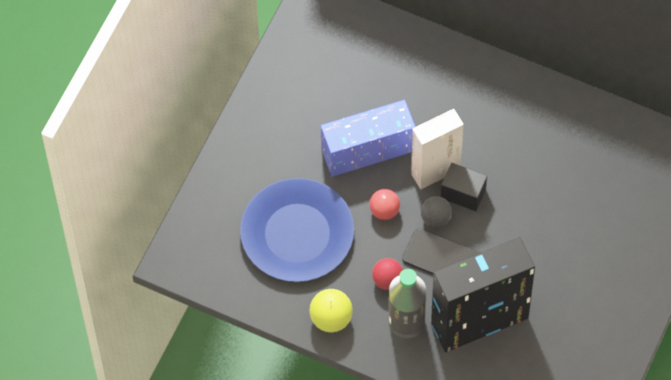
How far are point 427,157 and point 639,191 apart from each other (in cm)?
41.2

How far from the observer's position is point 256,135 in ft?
17.682

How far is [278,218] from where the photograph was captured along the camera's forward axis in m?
5.311

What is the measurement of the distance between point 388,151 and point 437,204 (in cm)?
15.0

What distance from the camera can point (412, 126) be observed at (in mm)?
5283

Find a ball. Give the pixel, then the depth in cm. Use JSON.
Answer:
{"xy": [384, 204], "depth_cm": 526.6}

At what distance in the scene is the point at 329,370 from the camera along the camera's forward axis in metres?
6.177

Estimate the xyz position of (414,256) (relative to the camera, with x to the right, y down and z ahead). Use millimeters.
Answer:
(143, 120, 5271)

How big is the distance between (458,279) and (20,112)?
1741mm

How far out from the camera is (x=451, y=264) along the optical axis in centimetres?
501.9

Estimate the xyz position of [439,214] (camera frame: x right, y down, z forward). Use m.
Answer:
(0.189, 0.045, 5.259)

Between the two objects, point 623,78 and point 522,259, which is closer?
point 522,259

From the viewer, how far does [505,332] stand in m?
5.213

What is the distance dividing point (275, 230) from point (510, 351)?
19.18 inches

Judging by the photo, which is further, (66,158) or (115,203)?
(115,203)

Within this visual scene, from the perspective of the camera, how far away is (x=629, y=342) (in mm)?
5202

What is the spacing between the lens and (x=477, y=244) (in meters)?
5.289
